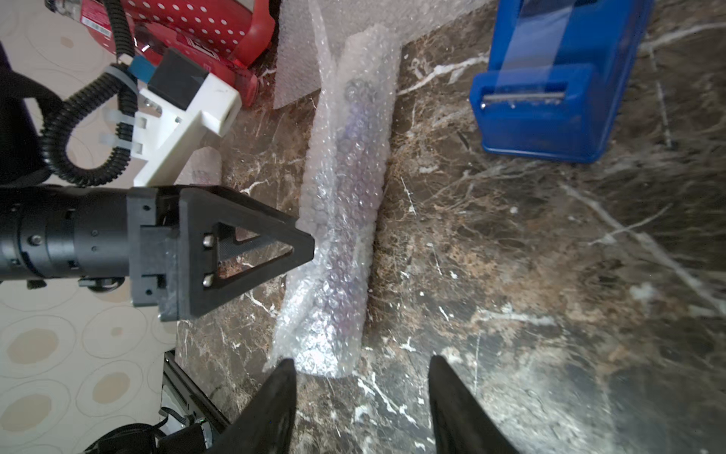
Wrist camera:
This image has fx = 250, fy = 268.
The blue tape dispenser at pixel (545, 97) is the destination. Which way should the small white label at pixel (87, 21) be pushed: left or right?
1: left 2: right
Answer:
2: right
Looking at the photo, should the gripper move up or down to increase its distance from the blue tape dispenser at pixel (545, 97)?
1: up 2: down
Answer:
2: down
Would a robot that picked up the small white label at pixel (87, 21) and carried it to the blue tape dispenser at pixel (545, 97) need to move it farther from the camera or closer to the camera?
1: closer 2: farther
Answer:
1: closer
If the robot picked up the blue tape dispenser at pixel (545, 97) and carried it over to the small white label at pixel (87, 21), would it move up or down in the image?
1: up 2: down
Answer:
1: up
